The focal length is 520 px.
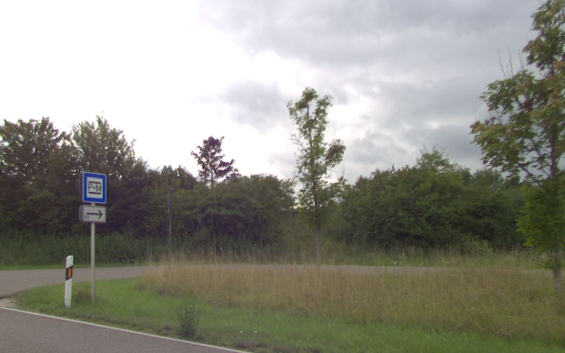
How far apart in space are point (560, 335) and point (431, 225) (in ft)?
69.7

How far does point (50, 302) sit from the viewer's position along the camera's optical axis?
33.2 ft

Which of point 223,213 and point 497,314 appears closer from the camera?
point 497,314

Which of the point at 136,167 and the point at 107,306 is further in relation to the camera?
the point at 136,167

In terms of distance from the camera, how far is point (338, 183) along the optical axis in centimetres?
1527

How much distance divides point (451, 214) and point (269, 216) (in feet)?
30.6

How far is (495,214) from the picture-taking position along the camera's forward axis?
29.9 meters

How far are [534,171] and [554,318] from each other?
11.5 ft

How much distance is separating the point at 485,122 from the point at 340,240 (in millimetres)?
20175

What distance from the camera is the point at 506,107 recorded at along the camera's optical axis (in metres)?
11.4

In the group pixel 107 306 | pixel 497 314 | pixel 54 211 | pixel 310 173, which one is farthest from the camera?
pixel 54 211

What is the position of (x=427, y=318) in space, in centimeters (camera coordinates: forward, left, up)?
(868, -230, -223)

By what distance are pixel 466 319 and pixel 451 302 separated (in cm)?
49

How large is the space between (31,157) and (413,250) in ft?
71.6

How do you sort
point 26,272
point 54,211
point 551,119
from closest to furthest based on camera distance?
point 551,119, point 26,272, point 54,211

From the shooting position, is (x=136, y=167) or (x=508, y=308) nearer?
(x=508, y=308)

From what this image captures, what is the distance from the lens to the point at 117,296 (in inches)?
451

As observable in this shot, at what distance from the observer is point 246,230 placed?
29.1 m

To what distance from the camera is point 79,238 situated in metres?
26.9

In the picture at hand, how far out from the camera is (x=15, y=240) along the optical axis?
27.5 m

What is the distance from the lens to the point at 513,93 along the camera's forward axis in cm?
1131

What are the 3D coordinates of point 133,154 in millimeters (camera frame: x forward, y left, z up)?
(28833, 8495, 1249)

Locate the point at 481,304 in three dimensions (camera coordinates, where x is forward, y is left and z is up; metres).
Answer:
(9.90, -3.53, -2.26)
